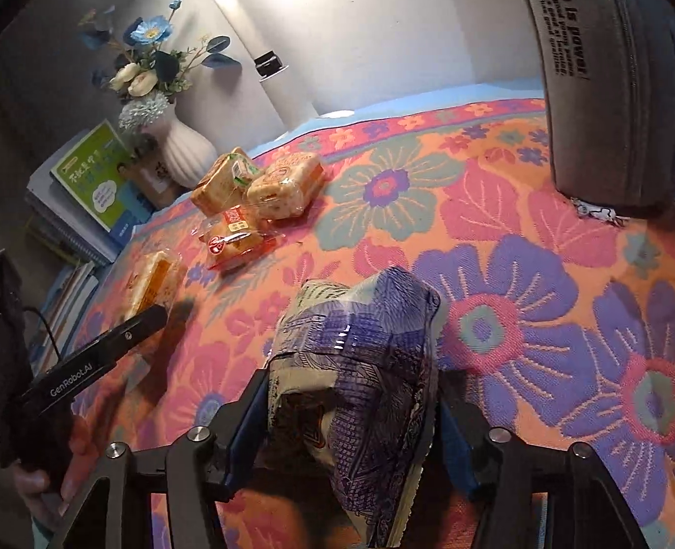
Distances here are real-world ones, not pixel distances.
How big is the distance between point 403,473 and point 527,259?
0.12m

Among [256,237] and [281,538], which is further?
[256,237]

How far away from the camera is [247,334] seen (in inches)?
7.73

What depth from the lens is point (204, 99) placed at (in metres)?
0.45

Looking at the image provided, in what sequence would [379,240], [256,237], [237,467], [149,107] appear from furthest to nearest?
[149,107], [256,237], [379,240], [237,467]

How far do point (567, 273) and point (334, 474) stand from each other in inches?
5.62

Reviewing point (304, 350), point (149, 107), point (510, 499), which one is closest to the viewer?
point (510, 499)

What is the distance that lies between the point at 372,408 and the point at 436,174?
19.3 centimetres

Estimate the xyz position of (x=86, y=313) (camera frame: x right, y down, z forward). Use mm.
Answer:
(-477, 61, 420)

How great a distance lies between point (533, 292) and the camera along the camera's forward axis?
0.12 m

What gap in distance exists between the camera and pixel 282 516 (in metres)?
0.11

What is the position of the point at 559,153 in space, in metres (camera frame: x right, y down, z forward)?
(0.136, -0.079, 0.139)

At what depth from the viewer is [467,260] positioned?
15.4cm

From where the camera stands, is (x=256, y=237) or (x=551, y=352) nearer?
(x=551, y=352)

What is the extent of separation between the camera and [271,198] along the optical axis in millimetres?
236

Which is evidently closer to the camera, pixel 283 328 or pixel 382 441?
pixel 382 441

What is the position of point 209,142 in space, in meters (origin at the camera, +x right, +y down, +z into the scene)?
(-0.235, -0.245, 0.484)

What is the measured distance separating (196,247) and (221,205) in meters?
0.07

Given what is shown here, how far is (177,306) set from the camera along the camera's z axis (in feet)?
0.86

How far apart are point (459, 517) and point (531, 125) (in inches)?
11.74

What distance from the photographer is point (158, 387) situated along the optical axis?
7.98 inches

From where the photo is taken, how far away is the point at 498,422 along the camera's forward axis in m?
0.10

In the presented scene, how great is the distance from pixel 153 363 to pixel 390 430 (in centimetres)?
23.5
